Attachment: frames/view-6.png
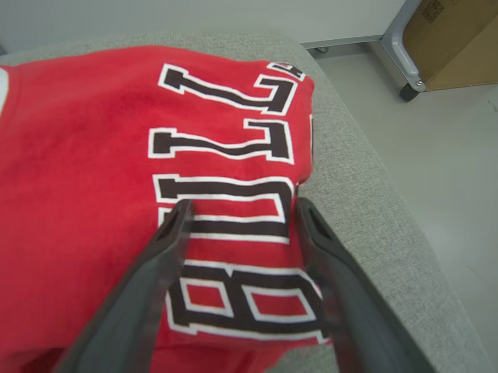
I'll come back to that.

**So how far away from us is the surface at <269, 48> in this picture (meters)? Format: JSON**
{"result_m": 0.230}

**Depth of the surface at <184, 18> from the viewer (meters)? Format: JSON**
{"result_m": 0.463}

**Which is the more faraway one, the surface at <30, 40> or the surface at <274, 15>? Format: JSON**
{"result": "surface at <274, 15>"}

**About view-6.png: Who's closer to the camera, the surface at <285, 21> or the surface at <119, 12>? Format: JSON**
{"result": "surface at <119, 12>"}

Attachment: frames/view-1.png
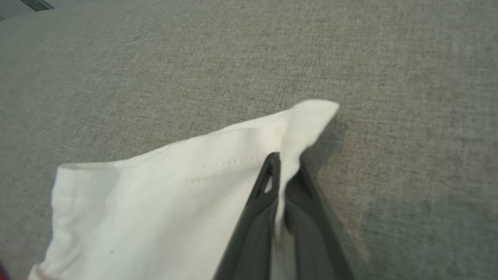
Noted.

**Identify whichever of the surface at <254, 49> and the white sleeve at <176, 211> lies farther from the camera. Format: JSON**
{"result": "surface at <254, 49>"}

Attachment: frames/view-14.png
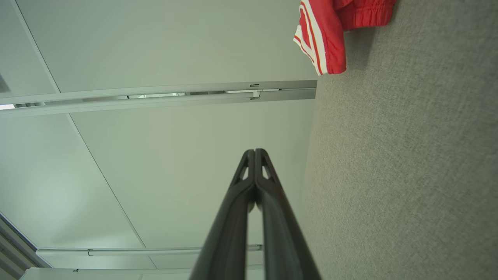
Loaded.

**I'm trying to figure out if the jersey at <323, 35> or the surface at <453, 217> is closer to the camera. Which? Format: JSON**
{"result": "surface at <453, 217>"}

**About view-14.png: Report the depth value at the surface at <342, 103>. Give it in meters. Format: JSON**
{"result_m": 0.241}

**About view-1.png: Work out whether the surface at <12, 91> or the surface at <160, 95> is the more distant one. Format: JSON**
{"result": "surface at <12, 91>"}

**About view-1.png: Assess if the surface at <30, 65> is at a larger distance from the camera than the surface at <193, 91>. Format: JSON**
{"result": true}

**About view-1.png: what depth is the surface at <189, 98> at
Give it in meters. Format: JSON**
{"result_m": 0.131}

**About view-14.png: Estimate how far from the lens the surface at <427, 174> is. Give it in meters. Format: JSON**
{"result_m": 0.137}

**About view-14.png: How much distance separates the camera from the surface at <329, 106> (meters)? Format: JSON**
{"result_m": 0.281}

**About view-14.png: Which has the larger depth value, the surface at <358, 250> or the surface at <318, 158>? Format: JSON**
{"result": "surface at <318, 158>"}

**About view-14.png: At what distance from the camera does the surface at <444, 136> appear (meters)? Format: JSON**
{"result_m": 0.122}

